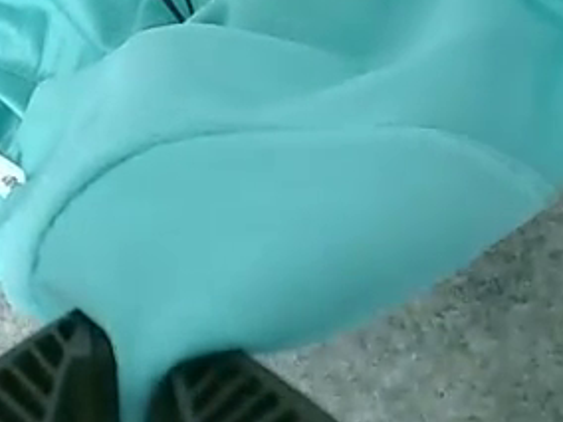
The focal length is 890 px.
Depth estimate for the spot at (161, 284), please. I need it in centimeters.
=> 12.8
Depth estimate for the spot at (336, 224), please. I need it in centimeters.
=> 13.8
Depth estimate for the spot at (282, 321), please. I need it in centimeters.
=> 13.4
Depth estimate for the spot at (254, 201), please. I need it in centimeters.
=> 13.4
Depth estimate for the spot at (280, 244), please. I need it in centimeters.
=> 13.4
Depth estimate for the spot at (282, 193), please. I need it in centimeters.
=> 13.6
